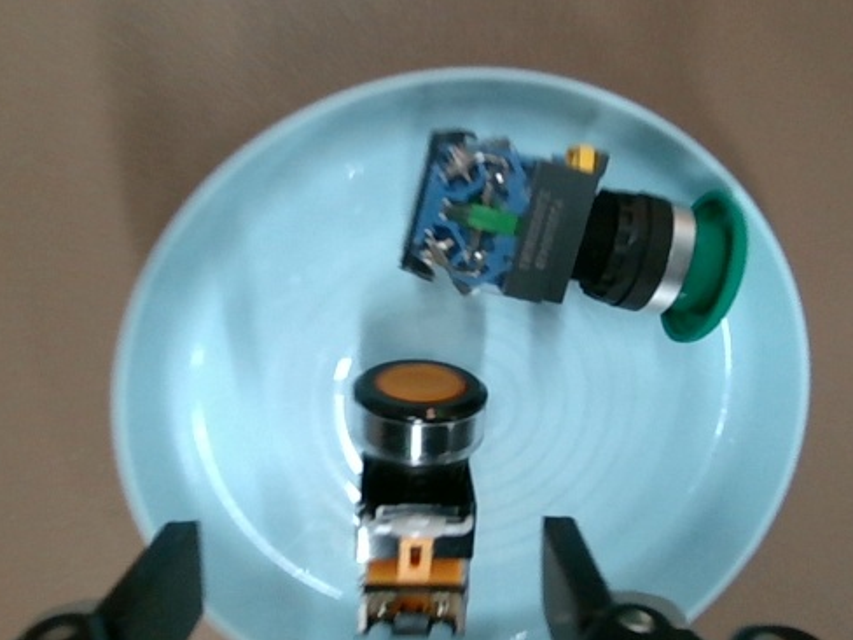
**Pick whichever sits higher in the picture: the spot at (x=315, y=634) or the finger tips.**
The finger tips

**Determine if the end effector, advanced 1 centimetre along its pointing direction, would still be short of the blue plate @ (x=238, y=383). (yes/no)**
Yes

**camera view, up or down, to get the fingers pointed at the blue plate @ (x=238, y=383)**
Up

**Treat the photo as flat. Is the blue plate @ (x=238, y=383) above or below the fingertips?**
Above

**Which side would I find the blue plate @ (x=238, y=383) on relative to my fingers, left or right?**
Left

